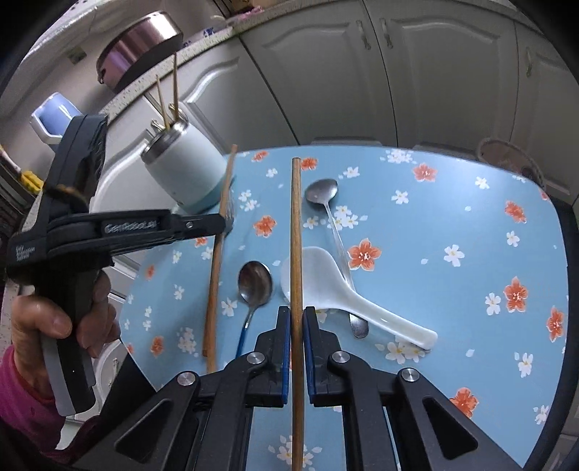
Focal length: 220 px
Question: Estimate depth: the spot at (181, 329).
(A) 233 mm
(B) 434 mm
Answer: (A) 233 mm

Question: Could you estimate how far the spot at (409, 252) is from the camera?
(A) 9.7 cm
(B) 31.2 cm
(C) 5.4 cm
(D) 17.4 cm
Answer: (D) 17.4 cm

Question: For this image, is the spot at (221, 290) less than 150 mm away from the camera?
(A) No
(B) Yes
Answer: (A) No

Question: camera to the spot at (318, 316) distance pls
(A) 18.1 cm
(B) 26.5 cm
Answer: (A) 18.1 cm

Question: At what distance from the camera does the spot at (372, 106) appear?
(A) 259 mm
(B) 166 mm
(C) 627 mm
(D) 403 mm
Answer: (C) 627 mm

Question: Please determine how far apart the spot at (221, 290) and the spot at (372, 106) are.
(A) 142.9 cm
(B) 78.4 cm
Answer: (B) 78.4 cm

